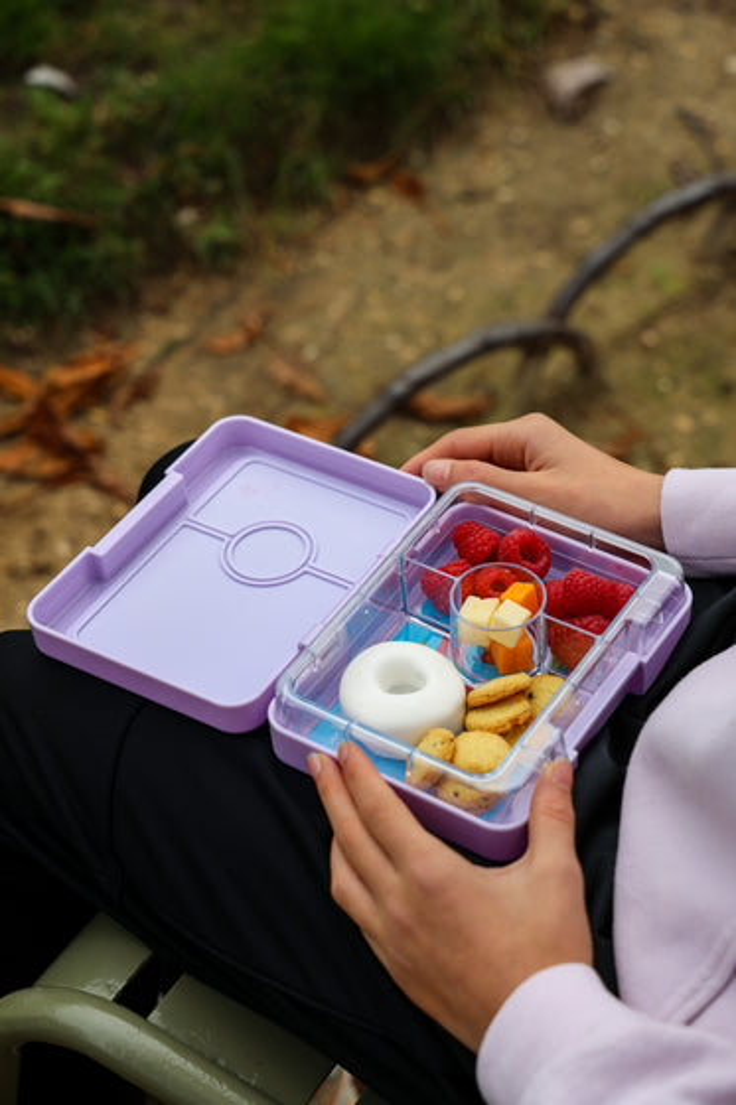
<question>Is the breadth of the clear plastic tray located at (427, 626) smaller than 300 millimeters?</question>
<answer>Yes</answer>
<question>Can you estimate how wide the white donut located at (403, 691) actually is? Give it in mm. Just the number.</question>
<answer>53</answer>
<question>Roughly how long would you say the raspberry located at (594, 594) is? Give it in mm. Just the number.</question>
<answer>28</answer>
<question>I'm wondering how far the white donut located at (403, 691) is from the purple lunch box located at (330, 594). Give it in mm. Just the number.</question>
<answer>75</answer>
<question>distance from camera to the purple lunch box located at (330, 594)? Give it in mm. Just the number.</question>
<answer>881</answer>
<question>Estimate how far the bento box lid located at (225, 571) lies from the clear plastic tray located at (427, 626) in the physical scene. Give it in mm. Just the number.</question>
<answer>96</answer>
